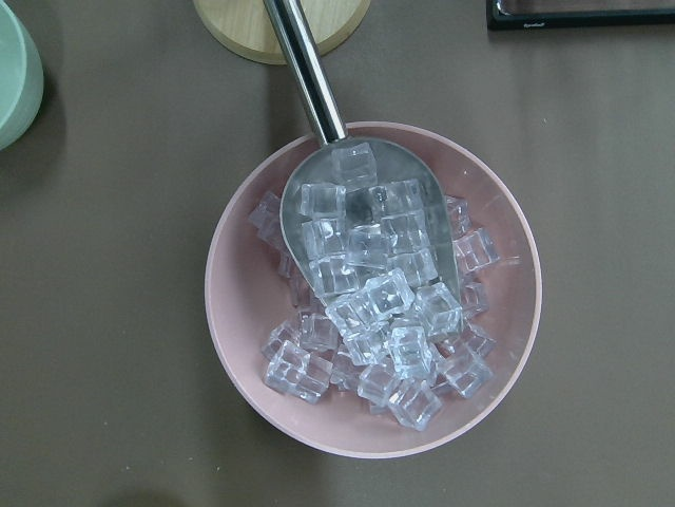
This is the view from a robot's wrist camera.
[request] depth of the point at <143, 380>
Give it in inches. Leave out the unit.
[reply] 15.3
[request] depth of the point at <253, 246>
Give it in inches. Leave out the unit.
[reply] 13.2
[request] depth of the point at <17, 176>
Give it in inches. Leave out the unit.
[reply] 15.7
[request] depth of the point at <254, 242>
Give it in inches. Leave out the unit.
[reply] 13.2
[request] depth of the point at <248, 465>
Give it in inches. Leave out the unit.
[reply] 15.1
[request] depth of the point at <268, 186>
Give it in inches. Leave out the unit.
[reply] 12.2
